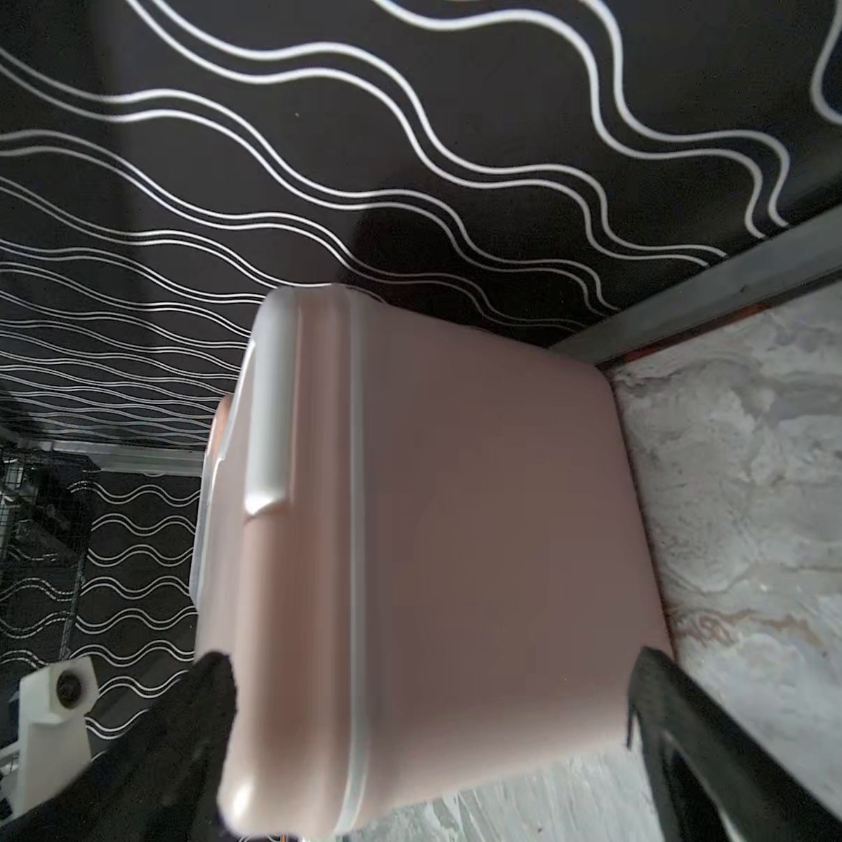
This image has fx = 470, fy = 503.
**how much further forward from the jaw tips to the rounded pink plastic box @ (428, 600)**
Around 3.6 cm.

